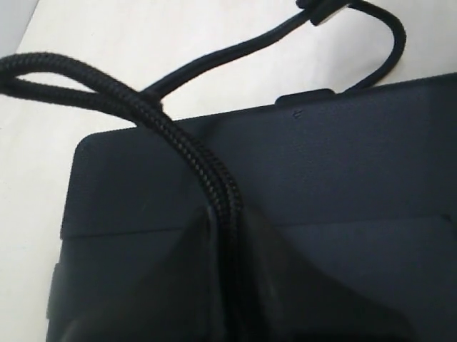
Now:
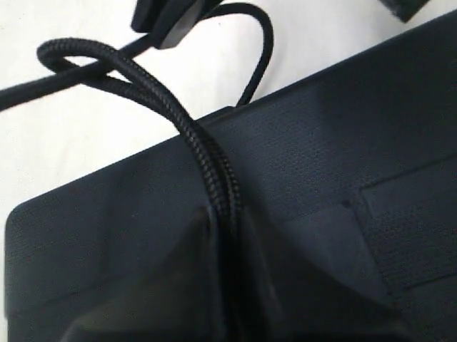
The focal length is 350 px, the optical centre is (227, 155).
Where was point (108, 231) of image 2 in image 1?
[179, 182]
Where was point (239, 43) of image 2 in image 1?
[336, 27]
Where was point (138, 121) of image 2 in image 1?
[211, 83]
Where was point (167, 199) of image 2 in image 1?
[247, 166]
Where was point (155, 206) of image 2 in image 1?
[233, 170]
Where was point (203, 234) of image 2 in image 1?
on the gripper
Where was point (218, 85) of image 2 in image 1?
[303, 65]
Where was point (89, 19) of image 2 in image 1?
out of view
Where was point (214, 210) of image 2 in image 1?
on the gripper
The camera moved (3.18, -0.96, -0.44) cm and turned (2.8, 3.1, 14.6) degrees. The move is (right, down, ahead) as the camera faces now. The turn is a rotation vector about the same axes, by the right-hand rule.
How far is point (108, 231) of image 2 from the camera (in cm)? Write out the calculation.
Same point in image 1: (179, 182)
Lens distortion: small
Corrected for the turn = (179, 182) rotated by (-2.8, -3.1, -14.6) degrees = (170, 213)
Parallax in x = 170 - 108 = 62 px
Pixels from centre = 170 - 227 = -57 px
Depth = (focal length · move right - pixels from centre · move ahead) / parallax = (350 · 3.18 - (-57) · (-0.44)) / 62 = (1113 - 25.08) / 62 = 1087.92 / 62 = 17.5 cm
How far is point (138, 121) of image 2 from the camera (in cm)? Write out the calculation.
Same point in image 1: (211, 83)
Lens distortion: small
Corrected for the turn = (211, 83) rotated by (-2.8, -3.1, -14.6) degrees = (177, 109)
Parallax in x = 177 - 138 = 39 px
Pixels from centre = 177 - 227 = -50 px
Depth = (focal length · move right - pixels from centre · move ahead) / parallax = (350 · 3.18 - (-50) · (-0.44)) / 39 = (1113 - 22) / 39 = 1091 / 39 = 28.0 cm
